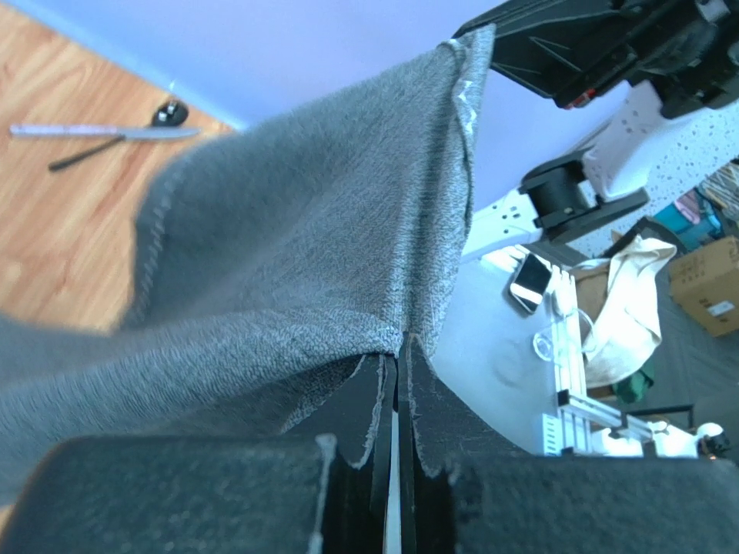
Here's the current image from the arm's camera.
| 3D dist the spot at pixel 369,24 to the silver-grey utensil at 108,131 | 38.4 centimeters |
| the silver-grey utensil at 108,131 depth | 68.8 centimeters |
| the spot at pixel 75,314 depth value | 57.0 centimeters |
